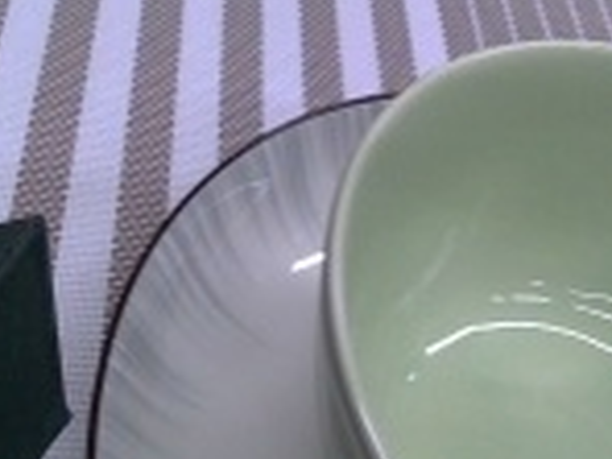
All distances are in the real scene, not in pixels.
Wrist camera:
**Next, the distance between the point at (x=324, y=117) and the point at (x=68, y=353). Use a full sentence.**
The straight-line distance between the point at (x=324, y=117) and the point at (x=68, y=353) is 73mm.

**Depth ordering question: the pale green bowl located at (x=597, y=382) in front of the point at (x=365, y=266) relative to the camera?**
nope

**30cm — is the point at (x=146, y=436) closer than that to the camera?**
yep

